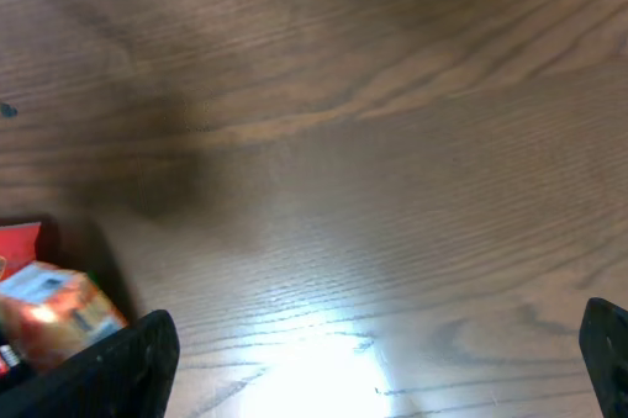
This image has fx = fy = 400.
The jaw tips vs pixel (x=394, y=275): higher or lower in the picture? Lower
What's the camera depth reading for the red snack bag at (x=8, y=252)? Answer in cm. About 31.0 centimetres
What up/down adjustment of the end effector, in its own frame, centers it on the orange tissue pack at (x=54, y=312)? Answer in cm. Down: 6.0 centimetres
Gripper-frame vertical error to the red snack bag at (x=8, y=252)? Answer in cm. Down: 9.9 centimetres
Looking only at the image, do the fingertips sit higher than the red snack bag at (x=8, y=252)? No
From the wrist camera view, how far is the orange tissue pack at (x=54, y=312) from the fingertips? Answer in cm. About 18.1 centimetres
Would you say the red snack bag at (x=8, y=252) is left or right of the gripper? Left
